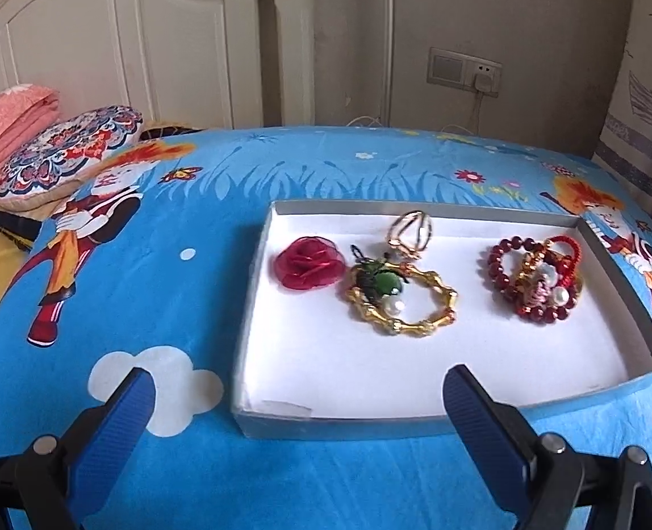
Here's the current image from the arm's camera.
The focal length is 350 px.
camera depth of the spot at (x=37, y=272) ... 24cm
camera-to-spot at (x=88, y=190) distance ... 33cm
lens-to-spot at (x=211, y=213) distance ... 30cm
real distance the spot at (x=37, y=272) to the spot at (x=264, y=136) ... 31cm
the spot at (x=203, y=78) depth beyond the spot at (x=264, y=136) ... 31cm
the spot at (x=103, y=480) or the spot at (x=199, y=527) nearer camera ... the spot at (x=103, y=480)
